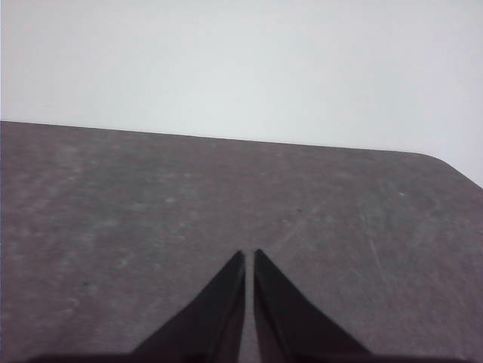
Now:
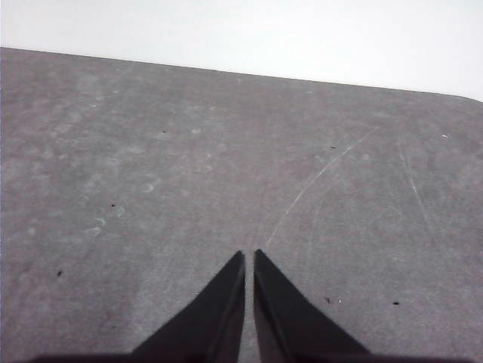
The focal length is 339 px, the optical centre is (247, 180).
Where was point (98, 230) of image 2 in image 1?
[71, 311]
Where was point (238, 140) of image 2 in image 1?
[210, 207]
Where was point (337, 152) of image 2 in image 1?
[303, 215]
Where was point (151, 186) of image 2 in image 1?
[124, 261]
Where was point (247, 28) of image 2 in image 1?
[219, 99]
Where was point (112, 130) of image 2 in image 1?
[89, 203]
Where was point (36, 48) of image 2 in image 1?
[17, 120]
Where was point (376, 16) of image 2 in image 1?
[333, 87]
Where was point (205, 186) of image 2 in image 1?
[177, 257]
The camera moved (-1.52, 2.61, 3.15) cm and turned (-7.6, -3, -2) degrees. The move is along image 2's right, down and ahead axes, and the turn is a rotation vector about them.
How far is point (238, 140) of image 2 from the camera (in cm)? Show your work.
In image 1: (210, 207)
Lens distortion: small
Corrected for the turn = (210, 207) rotated by (7.6, 3, 2) degrees = (228, 161)
Shift in y = 161 − 140 = 21 px
Pixels from centre = 161 − 180 = -19 px
Depth = (focal length × move down − pixels from centre × move ahead) ÷ shift = (339 × 2.61 − (-19) × 3.15) ÷ 21 = (884.79 − (-59.85)) ÷ 21 = 944.64 ÷ 21 = 45.0 cm
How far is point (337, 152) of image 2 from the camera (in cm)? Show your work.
In image 1: (303, 215)
Lens distortion: small
Corrected for the turn = (303, 215) rotated by (7.6, 3, 2) degrees = (321, 172)
Shift in y = 172 − 152 = 20 px
Pixels from centre = 172 − 180 = -8 px
Depth = (focal length × move down − pixels from centre × move ahead) ÷ shift = (339 × 2.61 − (-8) × 3.15) ÷ 20 = (884.79 − (-25.2)) ÷ 20 = 909.99 ÷ 20 = 45.5 cm
